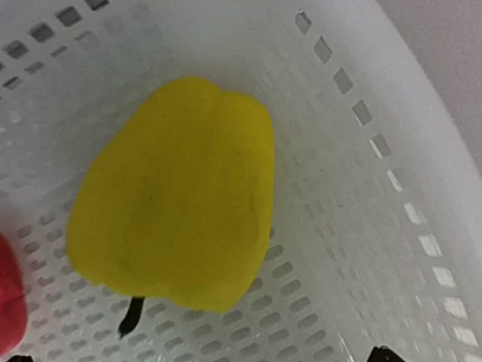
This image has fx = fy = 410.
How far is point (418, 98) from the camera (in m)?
0.09
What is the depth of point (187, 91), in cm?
14.9
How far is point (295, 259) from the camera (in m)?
0.19
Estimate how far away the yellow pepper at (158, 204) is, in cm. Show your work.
True size ≈ 6.9 cm
Opposite edges: (86, 173), (266, 250)
Size in pixels = √((266 - 86)² + (250 - 173)²) = 196 px
Depth = focal length × true size / size in pixels = 410 × 6.9 / 196 = 14.4 cm
